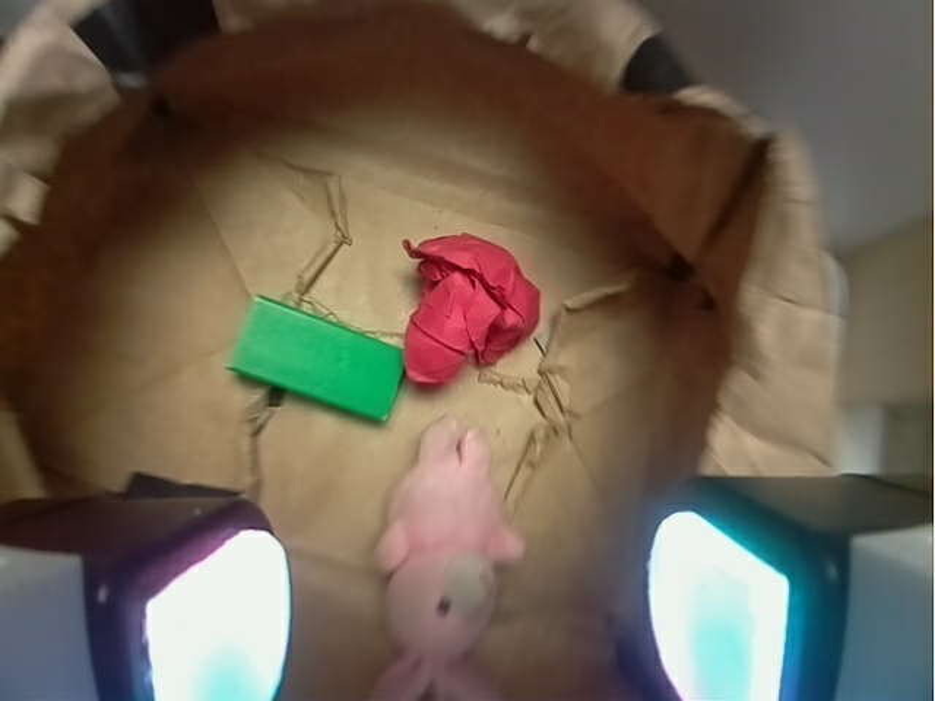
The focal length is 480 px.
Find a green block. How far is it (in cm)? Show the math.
Pixel: (317, 358)
Edge pixels: (306, 397), (333, 322)
Span in pixels = sqrt((333 - 306)^2 + (397 - 322)^2) = 80 px
Physical span ≈ 3.1 cm
Distance from the camera = focal length * physical span / span in pixels = 480 * 3.1 / 80 = 18.6 cm
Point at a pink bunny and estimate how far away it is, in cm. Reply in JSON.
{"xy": [440, 548], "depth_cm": 16.6}
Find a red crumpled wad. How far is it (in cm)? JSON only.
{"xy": [471, 305], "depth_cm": 17.8}
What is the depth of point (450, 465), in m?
0.180
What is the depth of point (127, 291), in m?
0.195
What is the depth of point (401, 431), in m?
0.196
